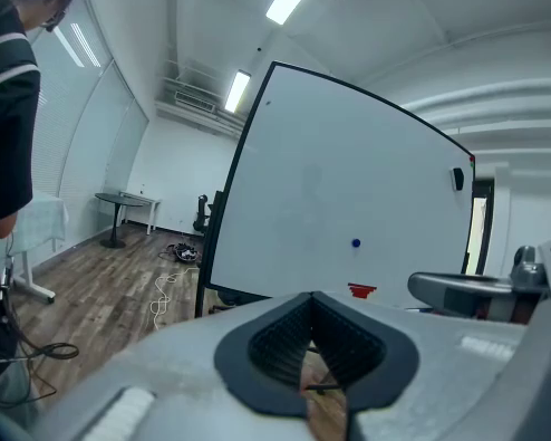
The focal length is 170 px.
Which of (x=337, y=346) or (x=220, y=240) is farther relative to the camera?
(x=220, y=240)

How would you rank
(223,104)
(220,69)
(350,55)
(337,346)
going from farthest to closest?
(223,104), (220,69), (350,55), (337,346)

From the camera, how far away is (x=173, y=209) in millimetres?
3571

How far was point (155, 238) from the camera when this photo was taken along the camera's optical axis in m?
3.122

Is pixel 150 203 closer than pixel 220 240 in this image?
No

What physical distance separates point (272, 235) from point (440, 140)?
2.944 ft

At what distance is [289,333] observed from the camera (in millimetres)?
84

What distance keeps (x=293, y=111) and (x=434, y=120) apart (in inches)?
40.55

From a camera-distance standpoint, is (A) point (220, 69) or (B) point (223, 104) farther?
(B) point (223, 104)

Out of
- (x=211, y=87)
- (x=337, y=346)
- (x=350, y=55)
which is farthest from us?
(x=211, y=87)

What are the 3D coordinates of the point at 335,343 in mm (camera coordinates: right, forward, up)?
(30, 80, -70)

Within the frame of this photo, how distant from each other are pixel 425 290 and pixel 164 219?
428.1 cm

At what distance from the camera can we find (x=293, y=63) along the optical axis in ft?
5.961

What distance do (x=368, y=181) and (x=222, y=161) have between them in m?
3.972

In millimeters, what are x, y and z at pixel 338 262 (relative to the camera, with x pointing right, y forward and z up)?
(216, 555, -152)

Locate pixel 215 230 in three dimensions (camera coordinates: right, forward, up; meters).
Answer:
(-0.196, 0.554, -0.034)

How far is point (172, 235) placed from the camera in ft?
11.984

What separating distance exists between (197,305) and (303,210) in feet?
1.666

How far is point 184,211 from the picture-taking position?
12.072 ft

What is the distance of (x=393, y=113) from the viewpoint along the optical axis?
521 millimetres

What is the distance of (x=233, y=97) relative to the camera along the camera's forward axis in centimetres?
242.3

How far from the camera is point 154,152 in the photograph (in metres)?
3.183

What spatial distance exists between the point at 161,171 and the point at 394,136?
4.144 metres
